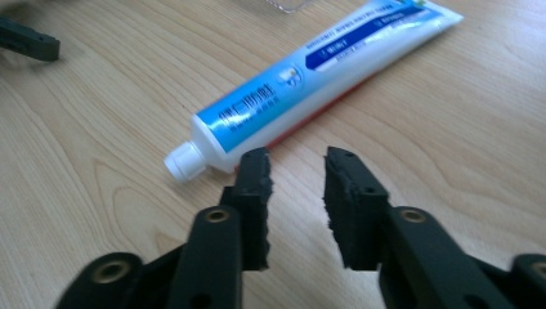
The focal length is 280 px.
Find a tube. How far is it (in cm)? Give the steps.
Position in the image: (253, 117)
Edge pixels: (290, 55), (325, 108)
Apparent size = √((325 − 290)² + (108 − 55)²) = 64 px
Actual size ≈ 3.6 cm
Depth = focal length × actual size ÷ apparent size = 280 × 3.6 ÷ 64 = 15.8 cm
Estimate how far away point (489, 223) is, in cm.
13.5
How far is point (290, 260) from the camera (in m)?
0.140
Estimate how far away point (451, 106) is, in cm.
16.7
